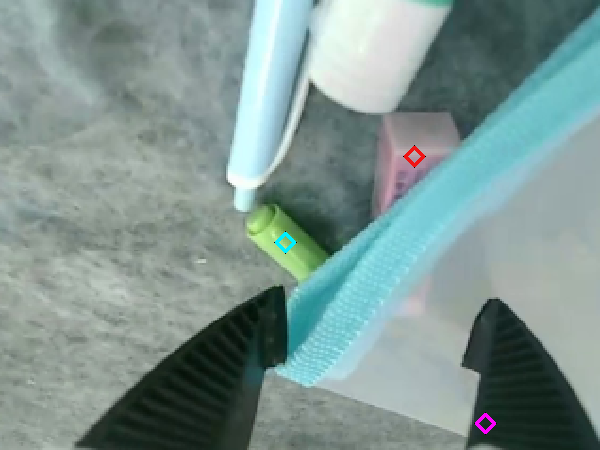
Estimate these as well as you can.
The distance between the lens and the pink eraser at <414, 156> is 4.1 inches.
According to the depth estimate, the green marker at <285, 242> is 5.0 inches from the camera.
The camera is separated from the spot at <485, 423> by 3.3 inches.
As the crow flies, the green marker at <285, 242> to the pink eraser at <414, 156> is 1.6 inches.
